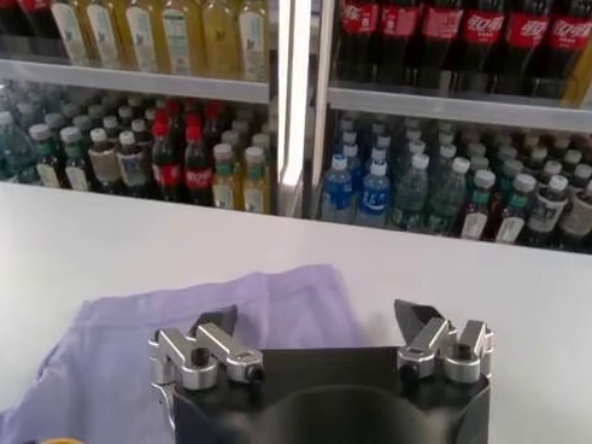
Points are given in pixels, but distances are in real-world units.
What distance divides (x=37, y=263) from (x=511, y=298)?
0.290m

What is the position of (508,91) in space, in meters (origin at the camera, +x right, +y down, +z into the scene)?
(0.387, -0.238, 0.714)

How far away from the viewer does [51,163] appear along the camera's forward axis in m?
0.947

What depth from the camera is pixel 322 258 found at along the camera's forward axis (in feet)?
0.851

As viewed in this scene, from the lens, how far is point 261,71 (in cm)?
75.6

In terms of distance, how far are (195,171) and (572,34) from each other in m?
0.744

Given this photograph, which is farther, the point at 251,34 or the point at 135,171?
the point at 135,171

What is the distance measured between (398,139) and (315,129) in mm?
270

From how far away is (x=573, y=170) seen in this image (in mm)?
832

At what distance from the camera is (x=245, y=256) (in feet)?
0.847

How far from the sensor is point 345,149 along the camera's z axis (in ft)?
2.876

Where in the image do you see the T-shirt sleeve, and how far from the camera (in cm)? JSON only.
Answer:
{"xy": [280, 296], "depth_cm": 23.2}

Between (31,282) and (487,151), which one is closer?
(31,282)

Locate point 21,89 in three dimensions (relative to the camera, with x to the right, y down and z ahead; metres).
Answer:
(-0.700, -0.336, 1.037)

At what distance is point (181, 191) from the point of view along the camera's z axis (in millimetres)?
933

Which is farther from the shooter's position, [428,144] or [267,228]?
[428,144]

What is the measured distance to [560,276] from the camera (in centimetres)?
25.3

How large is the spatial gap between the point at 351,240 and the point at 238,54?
60.8 centimetres
